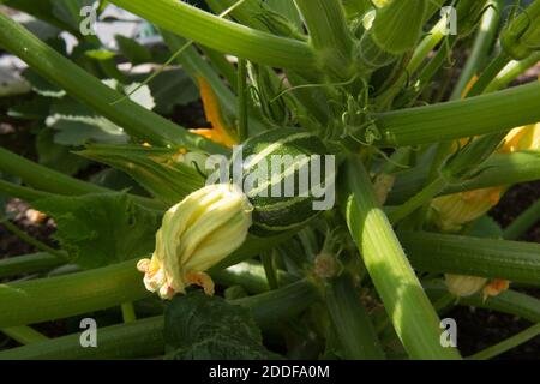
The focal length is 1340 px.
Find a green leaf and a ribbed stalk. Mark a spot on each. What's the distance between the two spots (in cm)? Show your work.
Green leaf: at (101, 227), depth ≈ 85.6 cm
Ribbed stalk: at (391, 271), depth ≈ 76.6 cm
Gap in the image plane ≈ 17.8 cm
Depth gap = 85.6 - 76.6 = 9.0 cm
Distance = sqrt(gap in the image plane^2 + depth gap^2) = sqrt(17.8^2 + 9.0^2) = 19.9 cm
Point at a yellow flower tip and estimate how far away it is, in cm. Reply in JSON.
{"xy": [197, 239], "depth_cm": 77.1}
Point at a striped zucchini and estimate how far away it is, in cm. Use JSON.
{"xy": [279, 178], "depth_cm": 82.4}
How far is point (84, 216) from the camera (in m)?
0.850
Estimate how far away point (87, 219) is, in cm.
85.2
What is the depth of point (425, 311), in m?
0.738
